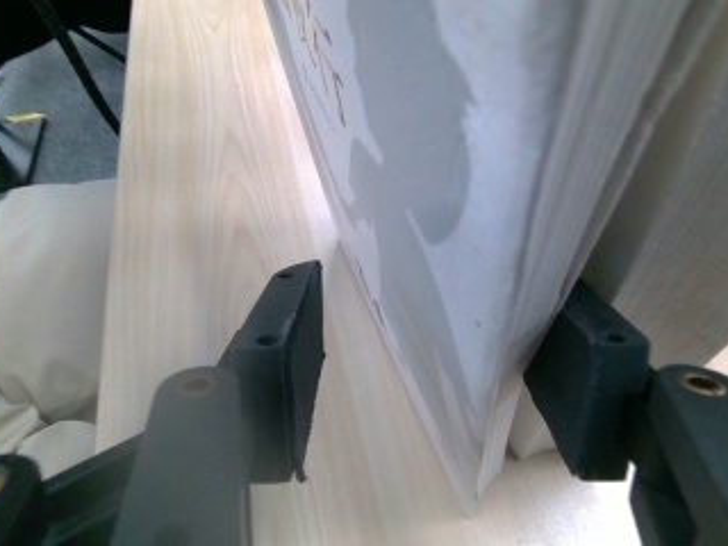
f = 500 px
- the point at (x=724, y=62) camera distance: 7 centimeters.
- the point at (x=226, y=424) camera distance: 6 centimeters.
- the point at (x=35, y=265) camera distance: 35 centimeters.
- the point at (x=251, y=135) camera distance: 32 centimeters.
- the point at (x=242, y=374) camera distance: 7 centimeters.
- the point at (x=592, y=260) camera distance: 8 centimeters.
- the point at (x=260, y=349) observed depth: 7 centimeters.
